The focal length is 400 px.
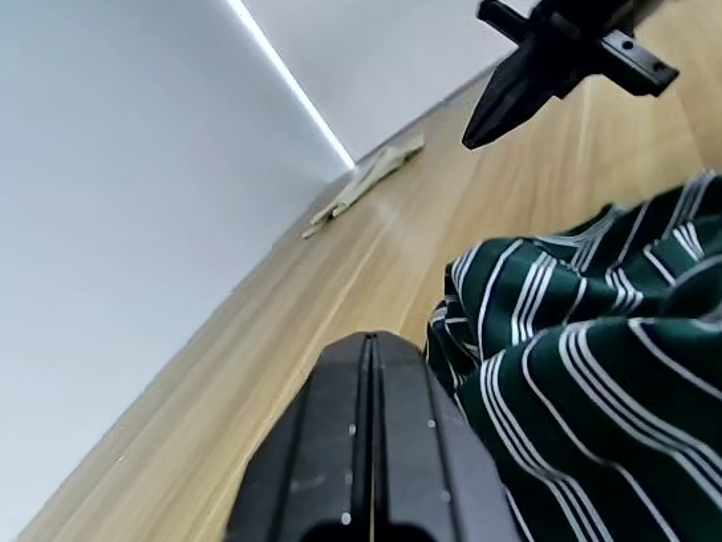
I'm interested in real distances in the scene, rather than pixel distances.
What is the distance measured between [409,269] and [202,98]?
75.5cm

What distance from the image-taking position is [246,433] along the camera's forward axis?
0.35m

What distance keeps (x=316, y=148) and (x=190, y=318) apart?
2.013 feet

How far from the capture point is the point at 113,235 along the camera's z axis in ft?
2.31

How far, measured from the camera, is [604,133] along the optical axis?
1.229ft

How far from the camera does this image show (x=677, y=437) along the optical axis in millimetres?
124

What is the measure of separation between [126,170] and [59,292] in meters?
0.26

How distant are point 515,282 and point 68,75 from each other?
87.0 cm

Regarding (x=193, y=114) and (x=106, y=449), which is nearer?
(x=106, y=449)

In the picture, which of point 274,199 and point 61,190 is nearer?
point 61,190

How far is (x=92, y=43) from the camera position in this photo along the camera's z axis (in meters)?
0.78

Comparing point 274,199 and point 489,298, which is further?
point 274,199

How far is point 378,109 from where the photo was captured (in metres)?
1.12

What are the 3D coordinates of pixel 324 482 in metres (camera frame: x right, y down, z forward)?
(-0.005, 0.030, 0.055)

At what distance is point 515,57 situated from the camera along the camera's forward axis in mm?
261

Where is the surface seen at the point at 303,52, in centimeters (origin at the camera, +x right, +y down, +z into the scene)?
(-15.0, -56.7, 109.6)

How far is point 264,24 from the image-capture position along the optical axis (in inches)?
42.82
